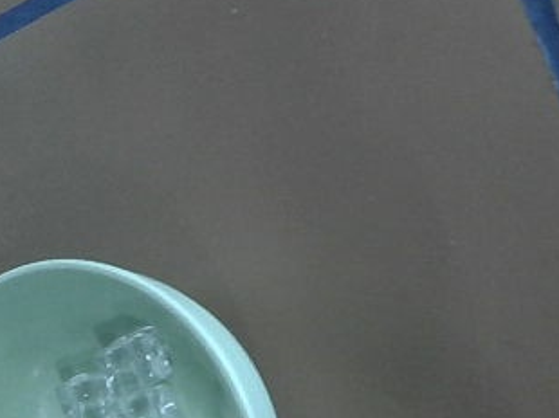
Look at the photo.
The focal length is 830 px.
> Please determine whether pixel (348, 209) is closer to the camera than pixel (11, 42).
yes
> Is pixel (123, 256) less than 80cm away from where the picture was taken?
yes
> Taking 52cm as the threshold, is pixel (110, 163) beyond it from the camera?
no
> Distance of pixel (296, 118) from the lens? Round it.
30cm
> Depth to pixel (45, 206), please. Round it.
34cm
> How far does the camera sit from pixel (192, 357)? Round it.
30cm
